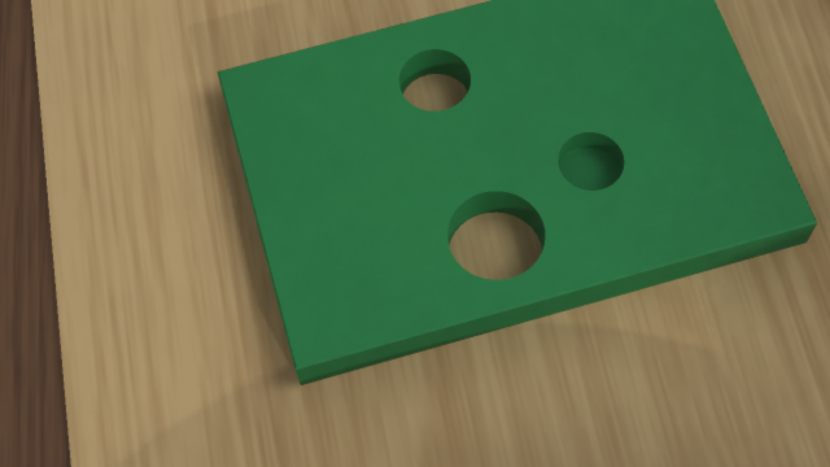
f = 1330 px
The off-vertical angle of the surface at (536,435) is 90 degrees.
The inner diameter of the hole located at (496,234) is 22 mm.
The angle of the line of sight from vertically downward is 25 degrees.
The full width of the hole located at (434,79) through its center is 17 mm.
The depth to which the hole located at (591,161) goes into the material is 7 mm.
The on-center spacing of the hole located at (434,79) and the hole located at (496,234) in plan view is 44 mm.
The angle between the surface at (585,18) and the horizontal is 0 degrees.
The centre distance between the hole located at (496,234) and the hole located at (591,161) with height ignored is 29 mm.
